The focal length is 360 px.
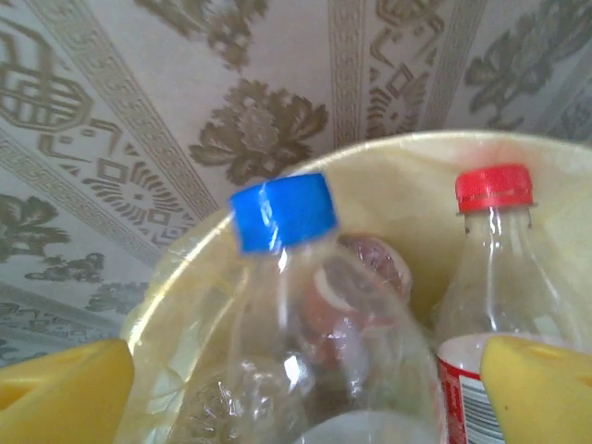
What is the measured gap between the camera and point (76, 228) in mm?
193

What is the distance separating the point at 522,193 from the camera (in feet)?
0.488

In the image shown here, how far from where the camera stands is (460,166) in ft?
0.534

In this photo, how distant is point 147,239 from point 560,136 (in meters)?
0.300

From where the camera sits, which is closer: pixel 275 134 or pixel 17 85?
pixel 17 85

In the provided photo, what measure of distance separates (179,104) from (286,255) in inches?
2.98

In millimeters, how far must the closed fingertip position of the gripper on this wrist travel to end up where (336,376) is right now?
31

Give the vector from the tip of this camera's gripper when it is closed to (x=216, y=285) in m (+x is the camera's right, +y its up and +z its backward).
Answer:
(-0.039, 0.006, -0.069)

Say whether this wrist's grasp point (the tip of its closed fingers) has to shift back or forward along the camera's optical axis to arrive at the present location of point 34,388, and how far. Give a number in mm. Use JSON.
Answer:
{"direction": "back", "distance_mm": 27}

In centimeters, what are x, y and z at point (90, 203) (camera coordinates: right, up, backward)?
(-10.5, 0.9, -18.0)

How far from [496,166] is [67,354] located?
16.3cm

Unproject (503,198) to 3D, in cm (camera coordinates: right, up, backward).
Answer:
(8.5, 1.0, -14.9)

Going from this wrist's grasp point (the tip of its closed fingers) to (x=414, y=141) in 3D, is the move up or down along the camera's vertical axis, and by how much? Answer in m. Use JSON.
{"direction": "up", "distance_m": 0.069}

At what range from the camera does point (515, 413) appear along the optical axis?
8.1cm

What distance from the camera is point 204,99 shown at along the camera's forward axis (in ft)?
0.479

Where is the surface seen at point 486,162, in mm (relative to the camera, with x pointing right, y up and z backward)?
(83, 27, -158)

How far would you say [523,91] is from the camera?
0.202m

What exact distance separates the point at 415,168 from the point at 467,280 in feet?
0.181

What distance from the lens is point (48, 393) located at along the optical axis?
0.065 meters

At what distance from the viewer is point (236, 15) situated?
0.120m

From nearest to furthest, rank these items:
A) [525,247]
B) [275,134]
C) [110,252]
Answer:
[525,247]
[275,134]
[110,252]

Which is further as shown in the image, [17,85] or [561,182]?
[561,182]

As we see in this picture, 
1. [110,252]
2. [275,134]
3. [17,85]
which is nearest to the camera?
[17,85]

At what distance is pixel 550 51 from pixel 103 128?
21.5 cm

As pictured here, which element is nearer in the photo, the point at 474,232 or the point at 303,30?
the point at 303,30

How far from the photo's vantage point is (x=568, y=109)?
9.26 inches

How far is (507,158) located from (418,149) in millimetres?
39
